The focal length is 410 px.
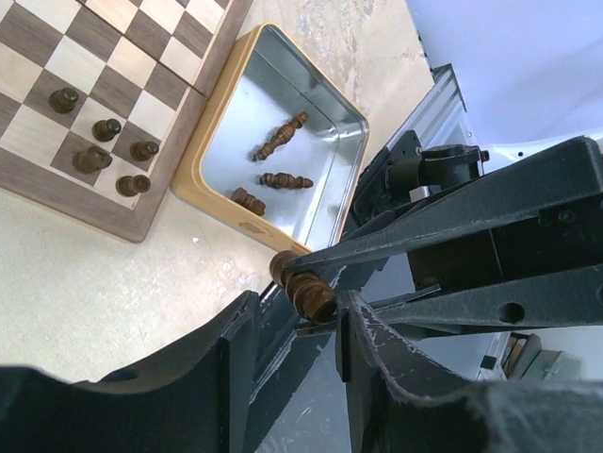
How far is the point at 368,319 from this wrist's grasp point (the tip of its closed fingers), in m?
0.043

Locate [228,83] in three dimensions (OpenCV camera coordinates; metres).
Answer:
(-0.065, -0.128, 0.367)

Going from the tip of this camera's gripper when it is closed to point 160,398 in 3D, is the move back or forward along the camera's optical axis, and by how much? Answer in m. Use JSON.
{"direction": "back", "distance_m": 0.091}

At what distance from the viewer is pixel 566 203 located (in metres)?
0.149

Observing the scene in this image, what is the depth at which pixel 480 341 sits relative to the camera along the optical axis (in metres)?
0.805

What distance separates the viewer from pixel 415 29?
2.200 ft

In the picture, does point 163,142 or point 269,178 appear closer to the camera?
point 163,142

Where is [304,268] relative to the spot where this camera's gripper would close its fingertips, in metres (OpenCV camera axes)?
(0.001, -0.010, 0.012)

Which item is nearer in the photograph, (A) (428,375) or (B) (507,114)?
(A) (428,375)

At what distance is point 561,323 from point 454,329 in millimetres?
47

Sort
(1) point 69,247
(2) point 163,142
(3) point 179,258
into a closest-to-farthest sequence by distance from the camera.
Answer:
(1) point 69,247 → (2) point 163,142 → (3) point 179,258

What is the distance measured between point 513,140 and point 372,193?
1.267ft

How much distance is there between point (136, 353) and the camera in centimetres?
35.4

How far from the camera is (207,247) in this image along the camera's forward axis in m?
0.403

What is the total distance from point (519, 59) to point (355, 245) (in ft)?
2.197

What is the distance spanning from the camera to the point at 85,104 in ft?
1.005

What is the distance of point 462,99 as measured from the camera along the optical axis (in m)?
0.765

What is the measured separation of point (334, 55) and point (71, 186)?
369 millimetres

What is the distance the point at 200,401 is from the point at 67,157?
282mm

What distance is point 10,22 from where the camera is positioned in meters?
0.278

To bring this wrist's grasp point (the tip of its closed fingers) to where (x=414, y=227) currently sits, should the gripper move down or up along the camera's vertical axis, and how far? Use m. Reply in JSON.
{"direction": "up", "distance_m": 0.026}

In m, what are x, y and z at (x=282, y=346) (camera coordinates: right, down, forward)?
(-0.021, 0.135, 0.457)

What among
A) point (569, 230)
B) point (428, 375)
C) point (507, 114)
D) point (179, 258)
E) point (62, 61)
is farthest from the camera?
point (507, 114)

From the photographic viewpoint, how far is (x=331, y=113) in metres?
0.501

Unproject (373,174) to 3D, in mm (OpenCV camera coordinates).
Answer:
(103, -74, 572)

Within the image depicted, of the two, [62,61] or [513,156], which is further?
[513,156]

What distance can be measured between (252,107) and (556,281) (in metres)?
0.360
